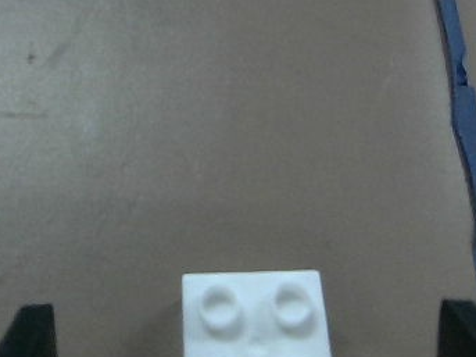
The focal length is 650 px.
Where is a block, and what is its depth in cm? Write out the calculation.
Location: (256, 329)
Endpoints: (185, 349), (329, 345)
Size in the image = √((329 - 185)² + (349 - 345)²) = 144 px
Actual size ≈ 3.1 cm
Depth = focal length · actual size / size in the image = 650 · 3.1 / 144 = 14.0 cm
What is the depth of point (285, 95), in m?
0.198
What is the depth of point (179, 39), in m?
0.206
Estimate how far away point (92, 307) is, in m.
0.162
